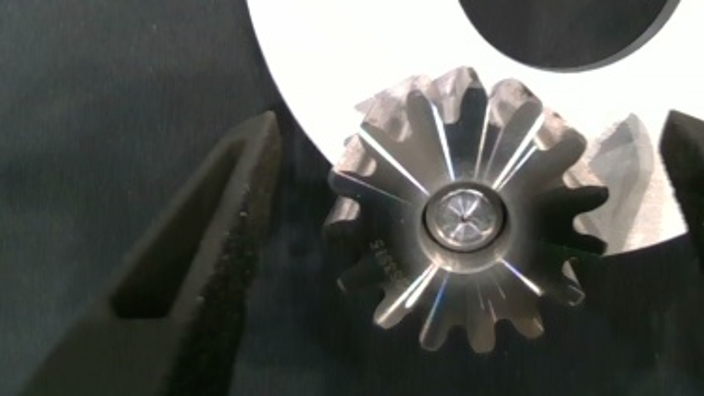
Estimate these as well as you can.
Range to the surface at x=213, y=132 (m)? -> 0.145
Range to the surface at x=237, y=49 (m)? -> 0.138
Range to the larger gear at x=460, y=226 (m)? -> 0.106
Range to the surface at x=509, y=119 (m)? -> 0.101
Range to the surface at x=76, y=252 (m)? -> 0.160
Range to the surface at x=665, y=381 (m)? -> 0.150
